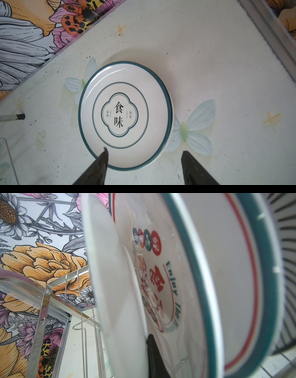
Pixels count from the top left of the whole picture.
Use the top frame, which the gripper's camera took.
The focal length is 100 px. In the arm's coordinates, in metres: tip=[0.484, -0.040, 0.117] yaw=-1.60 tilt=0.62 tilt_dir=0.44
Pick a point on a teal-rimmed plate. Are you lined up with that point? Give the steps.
Teal-rimmed plate: at (124, 115)
Going straight down, the gripper lands at: (158, 135)
Offset right in the image ≈ -0.064 m
Offset up in the image ≈ 0.027 m
Image right, in the arm's axes = (cos(yaw), sin(yaw)) = (cos(-1.60), sin(-1.60)) = (-0.029, -1.000)
Image up, in the arm's axes = (-sin(yaw), cos(yaw)) = (1.000, -0.029)
Move = offset right × image right + offset up × image up = -0.064 × (-0.029, -1.000) + 0.027 × (1.000, -0.029) = (0.029, 0.063) m
Target = tip + move = (0.484, -0.040) + (0.029, 0.063) = (0.513, 0.023) m
Length of the move = √(0.029² + 0.063²) = 0.069 m
Lined up (within 0.02 m)? 0.069 ≥ 0.02, so no
